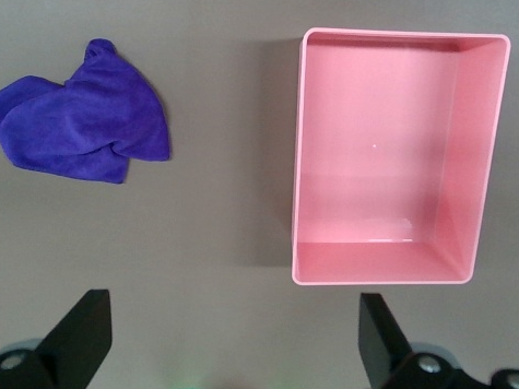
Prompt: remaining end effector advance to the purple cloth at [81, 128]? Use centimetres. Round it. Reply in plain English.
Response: Counting only the direction the gripper points, the purple cloth at [81, 128] is ahead of the jaw tips by 38 centimetres.

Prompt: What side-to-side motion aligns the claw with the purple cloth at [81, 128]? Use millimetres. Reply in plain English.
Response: The sideways correction needed to align the end effector with the purple cloth at [81, 128] is 222 millimetres left.

